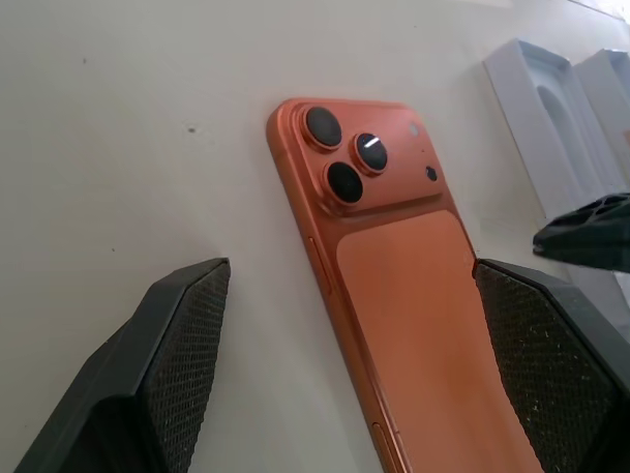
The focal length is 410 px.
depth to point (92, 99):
0.10 m
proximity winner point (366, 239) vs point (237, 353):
point (237, 353)
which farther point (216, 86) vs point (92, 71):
point (216, 86)
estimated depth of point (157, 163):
0.10 m
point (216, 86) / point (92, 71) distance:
0.03 m
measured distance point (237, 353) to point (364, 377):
0.04 m
